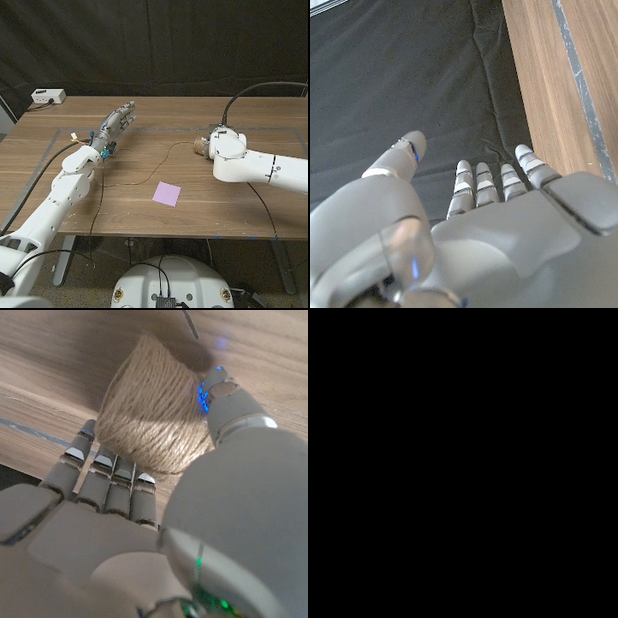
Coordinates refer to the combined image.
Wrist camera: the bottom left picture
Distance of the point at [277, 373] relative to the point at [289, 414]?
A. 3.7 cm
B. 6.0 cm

A

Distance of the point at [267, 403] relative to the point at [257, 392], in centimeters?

1.3 cm.

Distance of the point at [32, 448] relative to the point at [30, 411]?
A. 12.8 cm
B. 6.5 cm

A

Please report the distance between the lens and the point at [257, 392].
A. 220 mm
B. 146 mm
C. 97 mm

B

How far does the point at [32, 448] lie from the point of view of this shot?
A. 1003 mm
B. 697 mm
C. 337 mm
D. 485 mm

C

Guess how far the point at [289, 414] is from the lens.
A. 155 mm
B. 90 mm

A

